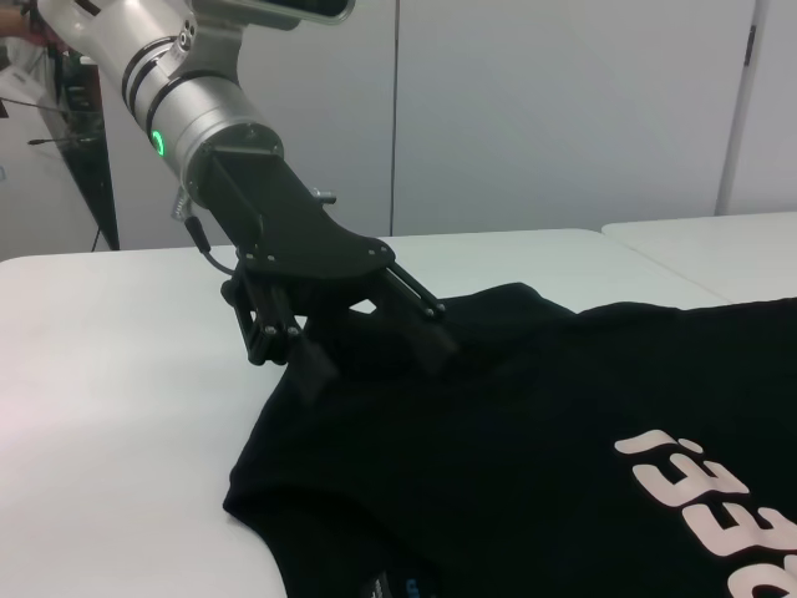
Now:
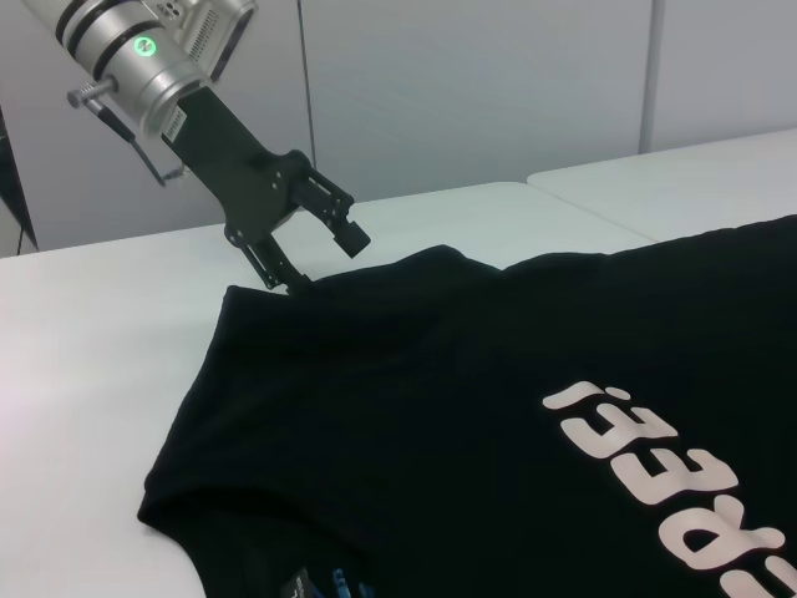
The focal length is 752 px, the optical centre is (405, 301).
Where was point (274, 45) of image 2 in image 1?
[372, 78]
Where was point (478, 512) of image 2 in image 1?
[549, 542]
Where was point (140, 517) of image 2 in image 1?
[224, 506]
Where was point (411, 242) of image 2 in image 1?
[486, 277]
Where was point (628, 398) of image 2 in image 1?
[700, 451]
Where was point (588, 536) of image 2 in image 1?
[657, 578]
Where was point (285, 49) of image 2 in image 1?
[382, 82]
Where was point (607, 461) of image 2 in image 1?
[678, 509]
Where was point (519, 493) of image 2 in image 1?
[590, 530]
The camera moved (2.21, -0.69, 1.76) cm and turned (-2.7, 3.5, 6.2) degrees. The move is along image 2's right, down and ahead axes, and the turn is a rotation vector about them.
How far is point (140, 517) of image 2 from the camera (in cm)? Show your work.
Same point in image 1: (224, 506)
Lens distortion: small
With the camera's turn undone = (224, 506) rotated by (2.7, -3.5, -6.2) degrees = (199, 492)
Disparity in x = 199 − 140 = 59 px
Pixels from centre = 199 − 405 = -206 px
Depth = (focal length × move right − pixels from centre × move ahead) / disparity = (752 × 2.21 − (-206) × 1.76) / 59 = (1661.92 − (-362.56)) / 59 = 2024.48 / 59 = 34.3 cm
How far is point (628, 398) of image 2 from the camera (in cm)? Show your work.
Same point in image 1: (700, 451)
Lens distortion: small
With the camera's turn undone = (700, 451) rotated by (2.7, -3.5, -6.2) degrees = (658, 382)
Disparity in x = 658 − 628 = 30 px
Pixels from centre = 658 − 405 = 253 px
Depth = (focal length × move right − pixels from centre × move ahead) / disparity = (752 × 2.21 − 253 × 1.76) / 30 = (1661.92 − 445.28) / 30 = 1216.64 / 30 = 40.6 cm
